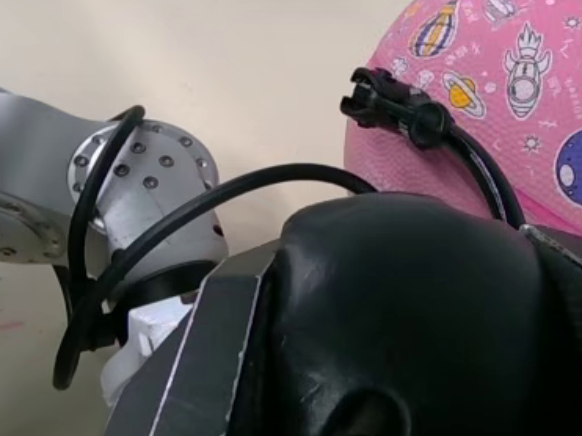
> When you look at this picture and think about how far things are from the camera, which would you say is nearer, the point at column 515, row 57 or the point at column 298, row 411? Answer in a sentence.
Weighing the point at column 515, row 57 against the point at column 298, row 411 for camera distance, the nearer is the point at column 298, row 411.
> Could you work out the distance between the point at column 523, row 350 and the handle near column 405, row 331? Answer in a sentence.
The point at column 523, row 350 and the handle near column 405, row 331 sit about 0.6 inches from each other.
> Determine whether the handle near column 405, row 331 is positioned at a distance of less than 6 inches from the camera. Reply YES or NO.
YES.
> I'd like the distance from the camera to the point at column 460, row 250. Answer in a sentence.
The distance between the camera and the point at column 460, row 250 comes out to 2.9 inches.
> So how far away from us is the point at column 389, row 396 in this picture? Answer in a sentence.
From the look of it, the point at column 389, row 396 is 2.5 inches from the camera.
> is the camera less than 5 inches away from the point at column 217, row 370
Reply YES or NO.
YES.
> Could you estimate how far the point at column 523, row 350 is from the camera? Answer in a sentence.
The z-distance from the camera to the point at column 523, row 350 is 2.7 inches.
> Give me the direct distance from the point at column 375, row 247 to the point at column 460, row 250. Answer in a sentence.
The real-world distance between the point at column 375, row 247 and the point at column 460, row 250 is approximately 0.4 inches.
